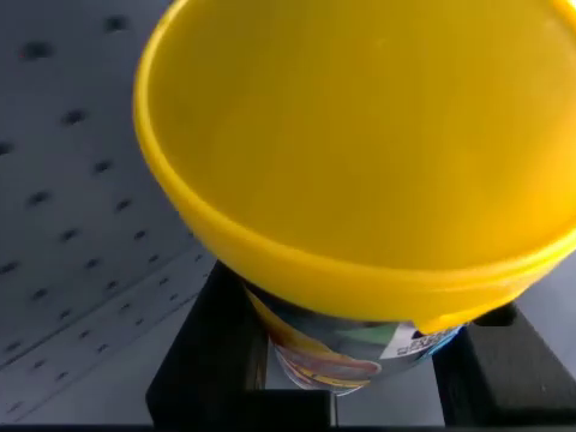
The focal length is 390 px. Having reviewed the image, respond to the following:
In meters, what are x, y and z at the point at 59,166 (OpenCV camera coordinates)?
(-0.097, -0.021, 0.172)

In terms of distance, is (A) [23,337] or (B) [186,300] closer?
(A) [23,337]

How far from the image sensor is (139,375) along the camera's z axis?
24.5cm

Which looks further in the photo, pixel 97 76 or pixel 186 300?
pixel 186 300

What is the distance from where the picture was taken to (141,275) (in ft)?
0.782

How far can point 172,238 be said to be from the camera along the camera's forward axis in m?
0.239

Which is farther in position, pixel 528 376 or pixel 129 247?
pixel 129 247

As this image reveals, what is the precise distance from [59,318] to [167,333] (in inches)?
2.58

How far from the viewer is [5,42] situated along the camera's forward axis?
0.440 feet

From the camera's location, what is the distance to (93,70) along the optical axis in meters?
0.155

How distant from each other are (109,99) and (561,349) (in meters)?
0.292

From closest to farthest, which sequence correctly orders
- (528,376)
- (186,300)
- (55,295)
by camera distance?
(528,376)
(55,295)
(186,300)

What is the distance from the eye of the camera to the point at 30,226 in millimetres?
179

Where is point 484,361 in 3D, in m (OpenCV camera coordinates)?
(0.037, 0.028, 0.070)

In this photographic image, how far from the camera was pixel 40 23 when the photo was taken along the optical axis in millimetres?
134

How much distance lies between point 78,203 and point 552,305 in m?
0.297

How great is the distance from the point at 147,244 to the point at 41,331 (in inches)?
2.77

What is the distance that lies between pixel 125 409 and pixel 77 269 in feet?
0.297

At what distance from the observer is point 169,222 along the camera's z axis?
9.09 inches

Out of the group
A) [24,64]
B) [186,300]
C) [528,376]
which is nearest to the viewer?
[528,376]

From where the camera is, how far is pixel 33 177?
16.7cm

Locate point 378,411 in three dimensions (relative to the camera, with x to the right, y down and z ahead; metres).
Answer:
(0.052, 0.113, 0.219)

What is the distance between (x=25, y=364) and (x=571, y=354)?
32.5 centimetres
